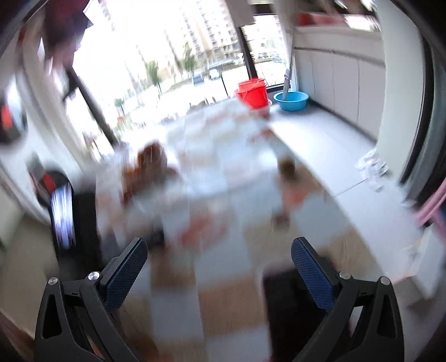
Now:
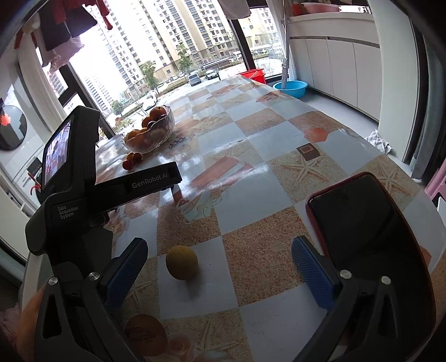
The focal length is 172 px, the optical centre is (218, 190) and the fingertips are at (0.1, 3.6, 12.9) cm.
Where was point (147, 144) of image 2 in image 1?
[142, 182]
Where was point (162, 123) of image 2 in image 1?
[156, 161]
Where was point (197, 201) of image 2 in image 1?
[181, 257]
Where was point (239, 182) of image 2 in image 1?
[215, 244]
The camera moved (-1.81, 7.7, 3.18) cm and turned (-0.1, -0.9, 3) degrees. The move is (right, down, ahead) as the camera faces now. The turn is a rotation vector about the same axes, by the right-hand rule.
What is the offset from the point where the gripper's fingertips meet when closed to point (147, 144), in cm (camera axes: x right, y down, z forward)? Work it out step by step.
Match in image 1: (142, 182)
Lens distortion: too large to triangulate
Estimated depth ~ 29.8 cm
Right of the camera ~ -13.6 cm
Down from the camera ~ -8.8 cm
From the fingertips = (right, down, depth) - fingertips = (-13.6, -8.8, 29.8) - (0.1, 3.6, 12.9) = (-13.7, -12.4, 16.9) cm
Would the fingertips close on that exact spot? no
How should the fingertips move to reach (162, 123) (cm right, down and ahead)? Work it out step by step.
Match in image 1: (156, 161)
Lens distortion: too large to triangulate
Estimated depth ~ 29.1 cm
Right of the camera ~ -10.5 cm
Down from the camera ~ -12.6 cm
From the fingertips = (right, down, depth) - fingertips = (-10.5, -12.6, 29.1) - (0.1, 3.6, 12.9) = (-10.6, -16.2, 16.2) cm
Would the fingertips close on that exact spot? no
